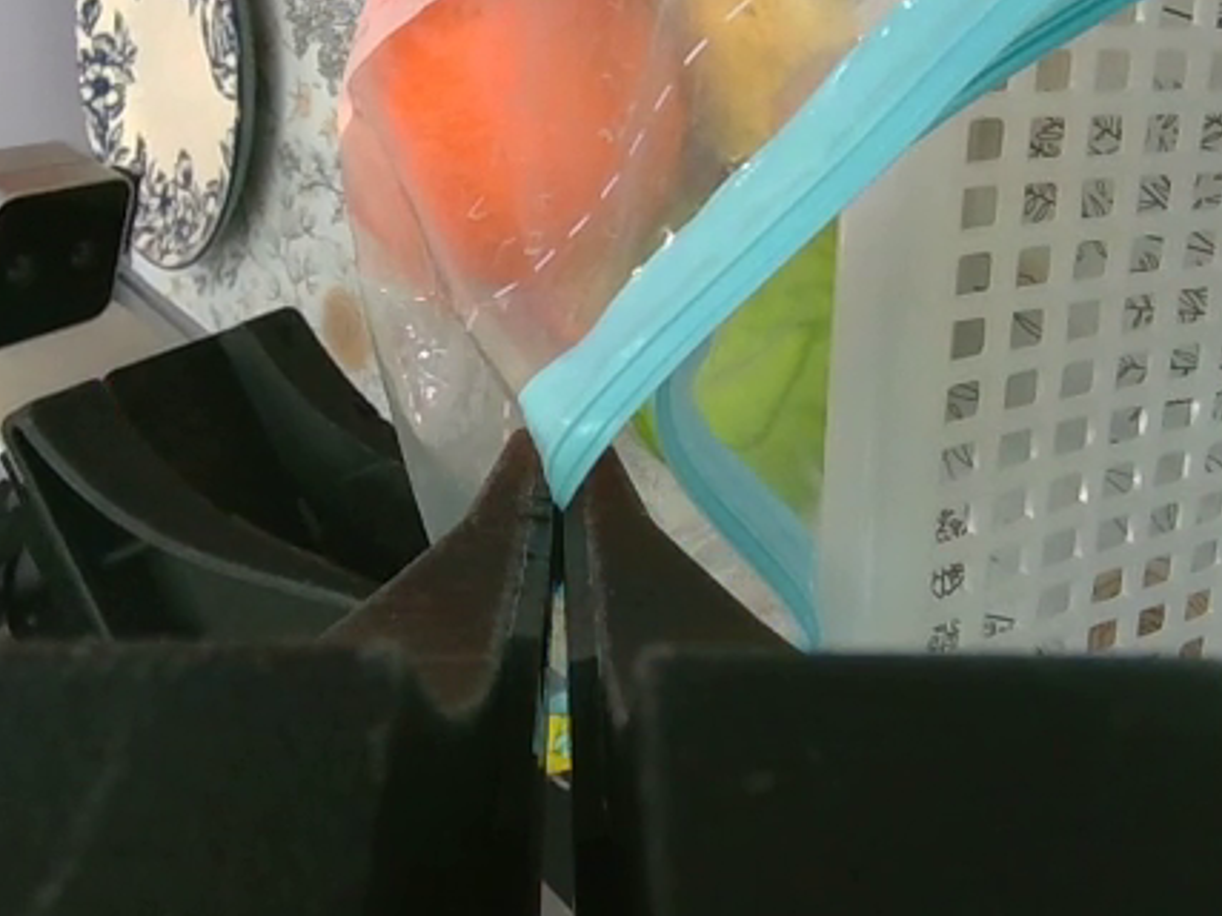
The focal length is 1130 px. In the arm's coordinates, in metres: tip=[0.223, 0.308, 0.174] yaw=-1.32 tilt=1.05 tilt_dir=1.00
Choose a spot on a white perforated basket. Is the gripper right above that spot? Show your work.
White perforated basket: pixel (1160, 322)
Where the gripper would land: (814, 393)
Offset right in the image: about 0.028 m
Offset up in the image: about 0.008 m
Image right, in the arm's axes = (cos(yaw), sin(yaw)) = (cos(-1.32), sin(-1.32)) = (0.248, -0.969)
Image up, in the arm's axes = (-sin(yaw), cos(yaw)) = (0.969, 0.248)
Move = offset right * image right + offset up * image up = 0.028 * (0.248, -0.969) + 0.008 * (0.969, 0.248) = (0.015, -0.025) m
New position = tip + move = (0.223, 0.308) + (0.015, -0.025) = (0.238, 0.283) m
Length of the move = sqrt(0.015^2 + (-0.025)^2) = 0.029 m
Lined up (within 0.02 m)? 0.029 >= 0.02, so no
